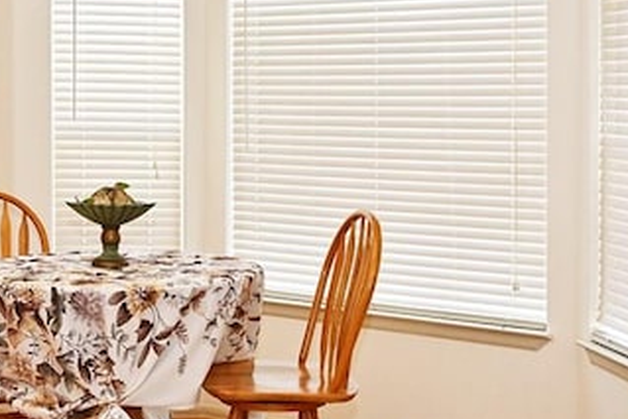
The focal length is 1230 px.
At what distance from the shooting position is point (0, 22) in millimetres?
4954

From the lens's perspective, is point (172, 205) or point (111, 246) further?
point (172, 205)

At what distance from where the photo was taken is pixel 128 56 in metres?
4.99

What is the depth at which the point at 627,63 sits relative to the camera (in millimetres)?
3884

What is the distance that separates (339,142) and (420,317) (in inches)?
29.1

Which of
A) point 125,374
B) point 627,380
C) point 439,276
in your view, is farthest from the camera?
point 439,276

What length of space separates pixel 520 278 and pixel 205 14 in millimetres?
1687

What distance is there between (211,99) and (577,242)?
1632 mm

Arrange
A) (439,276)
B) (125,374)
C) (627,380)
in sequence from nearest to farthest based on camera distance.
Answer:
(125,374) → (627,380) → (439,276)

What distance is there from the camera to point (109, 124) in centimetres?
499

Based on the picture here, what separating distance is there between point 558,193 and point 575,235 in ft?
0.50

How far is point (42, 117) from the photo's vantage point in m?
4.96

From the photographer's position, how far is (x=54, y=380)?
319 cm

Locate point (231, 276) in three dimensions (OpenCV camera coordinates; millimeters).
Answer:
(-227, 183, 3359)

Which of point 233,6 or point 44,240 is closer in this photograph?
point 44,240

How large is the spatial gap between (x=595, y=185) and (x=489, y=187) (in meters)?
0.42

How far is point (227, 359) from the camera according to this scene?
3.53m

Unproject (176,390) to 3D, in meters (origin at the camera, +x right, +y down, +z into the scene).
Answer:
(-0.36, 0.48, 3.24)

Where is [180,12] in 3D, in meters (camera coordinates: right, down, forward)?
(-0.55, -0.81, 5.00)

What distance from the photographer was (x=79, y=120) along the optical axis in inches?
196

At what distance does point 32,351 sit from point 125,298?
0.30 meters

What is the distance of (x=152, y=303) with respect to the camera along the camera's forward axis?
3181 mm

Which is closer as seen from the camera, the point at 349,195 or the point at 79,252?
the point at 79,252
